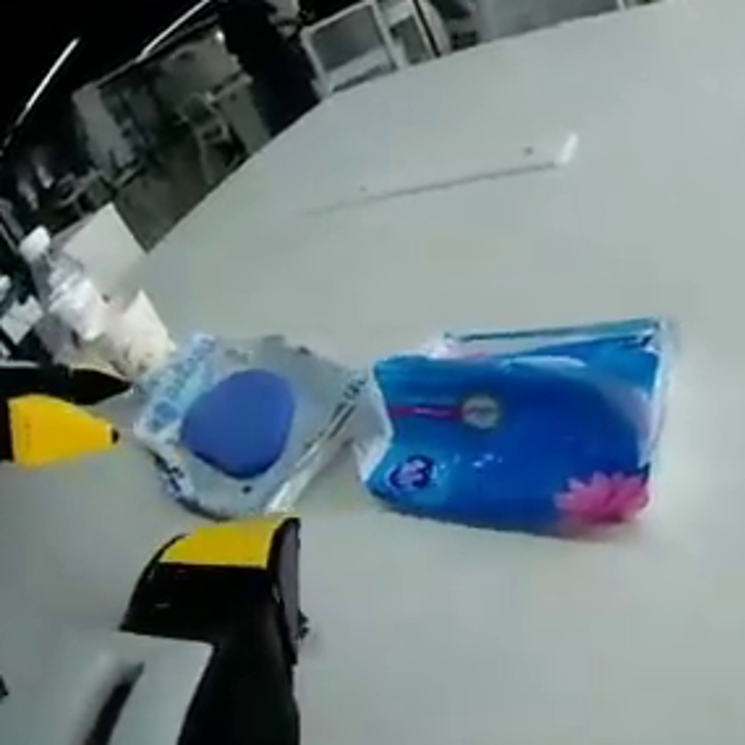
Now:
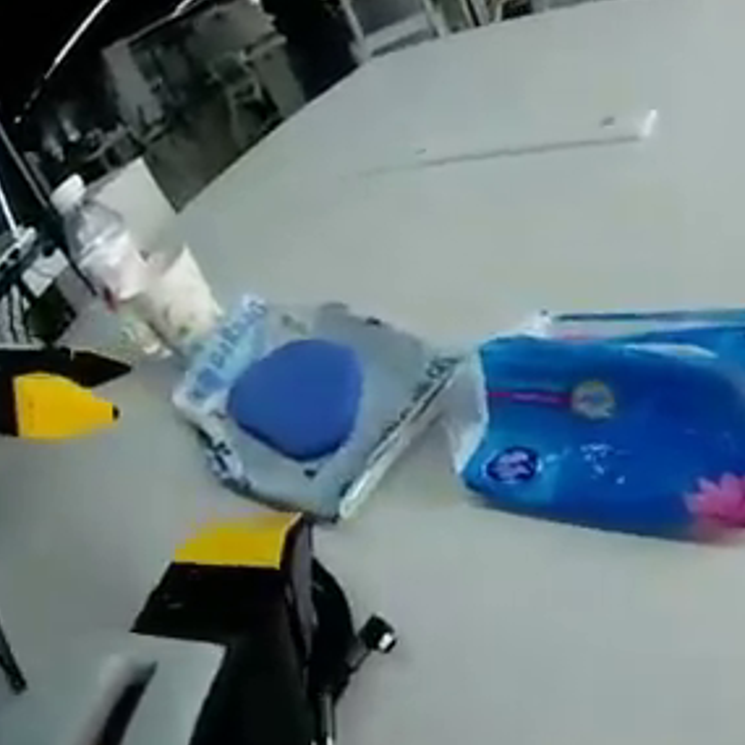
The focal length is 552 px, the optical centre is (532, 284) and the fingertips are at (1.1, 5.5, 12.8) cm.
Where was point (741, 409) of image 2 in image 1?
[612, 414]
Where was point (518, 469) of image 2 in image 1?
[416, 476]
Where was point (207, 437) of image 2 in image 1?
[163, 462]
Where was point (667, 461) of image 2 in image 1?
[545, 464]
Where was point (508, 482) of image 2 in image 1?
[407, 488]
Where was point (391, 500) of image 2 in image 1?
[311, 509]
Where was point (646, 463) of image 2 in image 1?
[527, 467]
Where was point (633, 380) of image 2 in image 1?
[515, 392]
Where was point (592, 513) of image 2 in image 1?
[480, 514]
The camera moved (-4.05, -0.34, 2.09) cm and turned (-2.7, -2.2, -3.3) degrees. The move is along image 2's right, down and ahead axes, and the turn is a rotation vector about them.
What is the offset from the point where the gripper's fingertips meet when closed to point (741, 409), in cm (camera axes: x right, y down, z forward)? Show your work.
Match in image 1: (612, 414)
Lens distortion: too large to triangulate
Depth ≈ 18.6 cm
Right of the camera ≈ 7.5 cm
Down from the camera ≈ 4.5 cm
From the fingertips = (right, down, depth) − fingertips = (7.5, 4.5, 18.6) − (1.1, 5.5, 12.8) = (6.4, -1.0, 5.8) cm
Between the fingers? no
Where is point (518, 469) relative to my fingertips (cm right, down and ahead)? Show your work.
Match in image 1: (416, 476)
Lens distortion: too large to triangulate
Depth ≈ 21.2 cm
Right of the camera ≈ -0.5 cm
Down from the camera ≈ 7.4 cm
From the fingertips = (right, down, depth) − fingertips = (-0.5, 7.4, 21.2) − (1.1, 5.5, 12.8) = (-1.6, 1.9, 8.4) cm
Between the fingers? no
